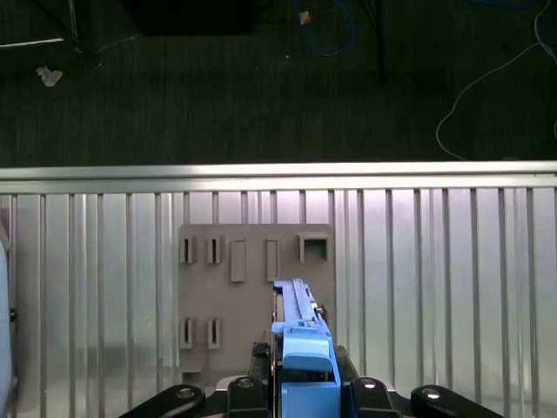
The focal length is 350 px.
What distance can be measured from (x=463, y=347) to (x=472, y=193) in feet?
0.71

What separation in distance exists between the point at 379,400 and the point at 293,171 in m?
0.39

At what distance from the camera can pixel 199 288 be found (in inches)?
18.12

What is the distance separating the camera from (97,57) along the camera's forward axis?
1298 mm

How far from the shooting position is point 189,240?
0.44 m

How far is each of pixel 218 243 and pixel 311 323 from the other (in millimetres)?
313

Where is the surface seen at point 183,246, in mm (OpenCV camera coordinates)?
(-123, 42, 442)

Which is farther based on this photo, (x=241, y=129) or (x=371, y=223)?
(x=241, y=129)

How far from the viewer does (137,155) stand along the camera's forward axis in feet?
4.26

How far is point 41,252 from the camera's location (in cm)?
47.0

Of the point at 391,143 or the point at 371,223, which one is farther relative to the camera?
the point at 391,143

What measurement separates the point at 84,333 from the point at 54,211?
0.17 meters

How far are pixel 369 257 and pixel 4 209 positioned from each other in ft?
1.66

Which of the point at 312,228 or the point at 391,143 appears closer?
the point at 312,228

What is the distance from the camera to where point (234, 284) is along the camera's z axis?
18.06 inches

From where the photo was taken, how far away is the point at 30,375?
0.47 meters

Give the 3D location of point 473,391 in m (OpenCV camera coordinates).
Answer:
(0.270, 0.248, 0.474)

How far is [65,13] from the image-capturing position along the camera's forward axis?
1273 millimetres

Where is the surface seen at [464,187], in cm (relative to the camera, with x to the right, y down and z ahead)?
(26.0, -3.6, 47.9)

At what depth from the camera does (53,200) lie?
0.47m

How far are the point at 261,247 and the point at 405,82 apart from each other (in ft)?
3.73
